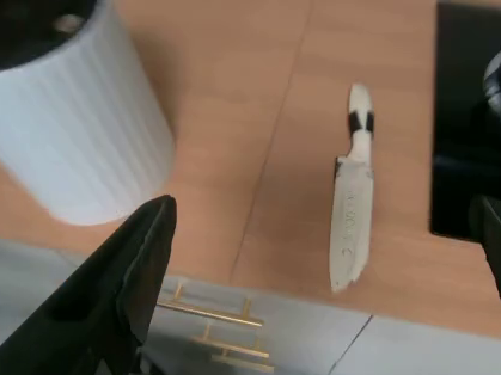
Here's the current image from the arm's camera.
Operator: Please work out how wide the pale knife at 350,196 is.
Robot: 4.4 cm
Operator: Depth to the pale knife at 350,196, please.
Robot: 42.9 cm
